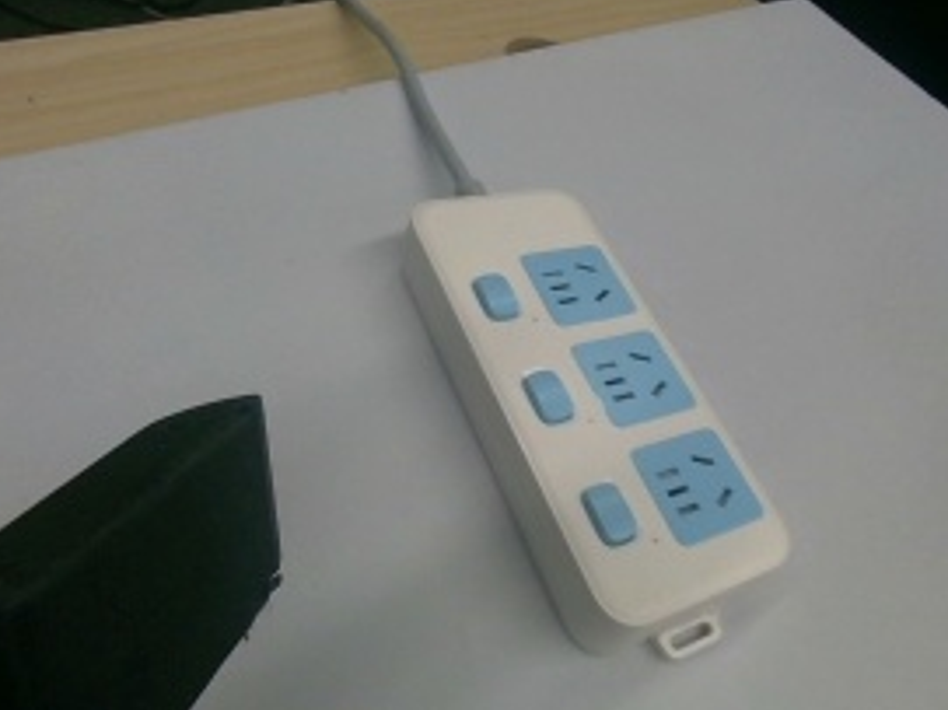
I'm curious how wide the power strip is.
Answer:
Best guess: 7.2 centimetres.
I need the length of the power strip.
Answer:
17.4 centimetres end to end.
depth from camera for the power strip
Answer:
Approximately 22.4 centimetres.
